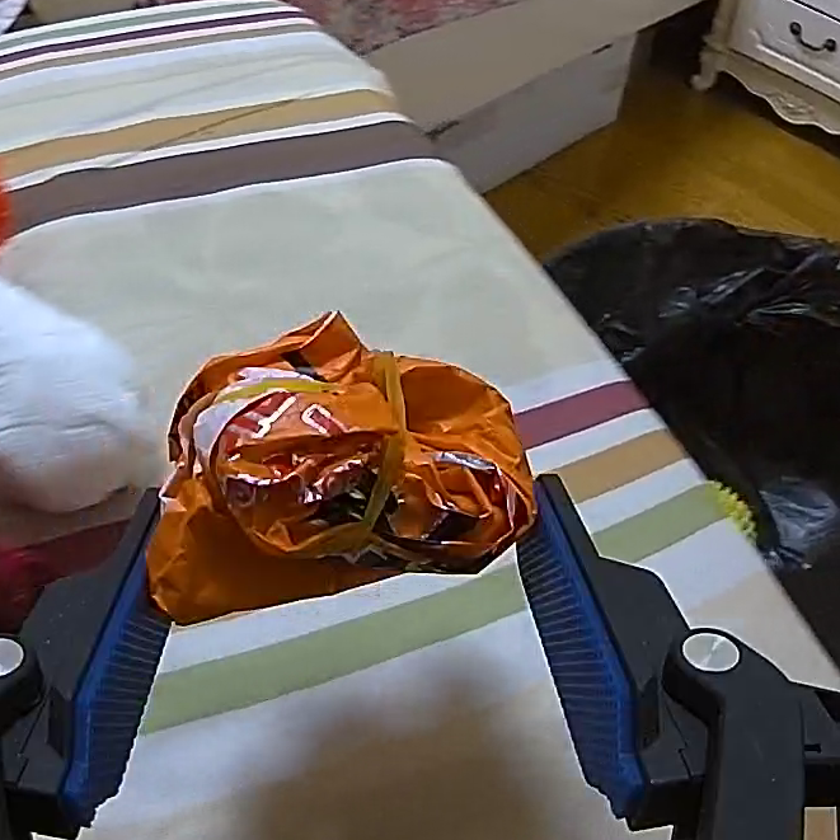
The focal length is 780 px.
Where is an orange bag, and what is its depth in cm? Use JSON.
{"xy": [328, 464], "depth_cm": 9.5}
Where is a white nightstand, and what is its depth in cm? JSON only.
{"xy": [830, 5], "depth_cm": 141.6}
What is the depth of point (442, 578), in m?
0.170
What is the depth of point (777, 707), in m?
0.064
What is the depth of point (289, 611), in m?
0.161
